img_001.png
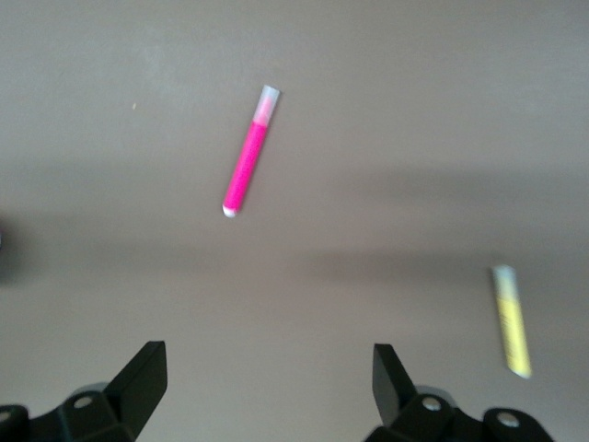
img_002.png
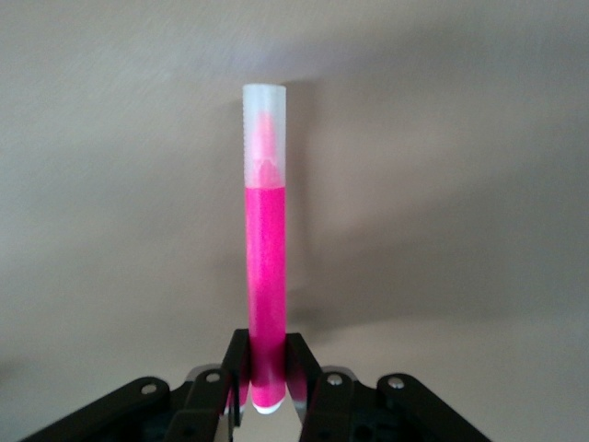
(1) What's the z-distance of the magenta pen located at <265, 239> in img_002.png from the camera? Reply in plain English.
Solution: The z-distance from the camera to the magenta pen located at <265, 239> in img_002.png is 13.0 centimetres.
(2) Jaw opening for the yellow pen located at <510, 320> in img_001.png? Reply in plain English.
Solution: Measured across, the yellow pen located at <510, 320> in img_001.png comes to 2.4 centimetres.
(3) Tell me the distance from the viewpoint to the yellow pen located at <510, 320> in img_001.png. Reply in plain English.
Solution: The yellow pen located at <510, 320> in img_001.png lies at roughly 38.3 centimetres from the camera.
